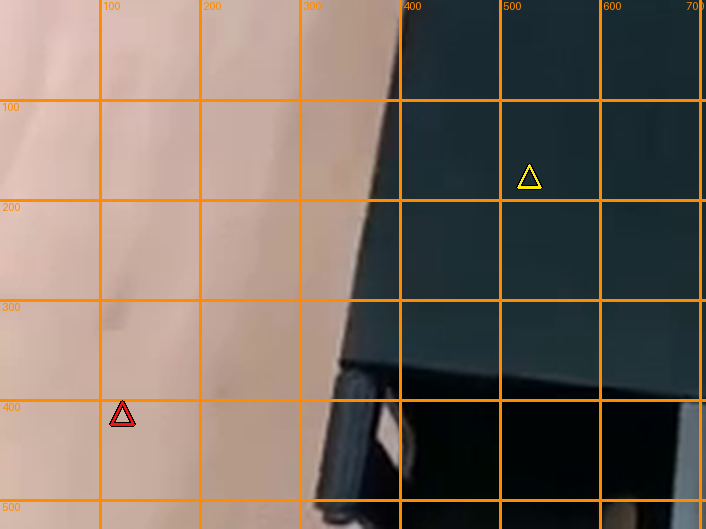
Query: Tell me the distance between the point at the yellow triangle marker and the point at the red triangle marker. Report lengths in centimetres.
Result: 7.5 centimetres.
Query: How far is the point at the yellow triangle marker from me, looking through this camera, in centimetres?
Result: 10.2 centimetres.
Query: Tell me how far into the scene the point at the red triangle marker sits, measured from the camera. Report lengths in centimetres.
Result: 15.5 centimetres.
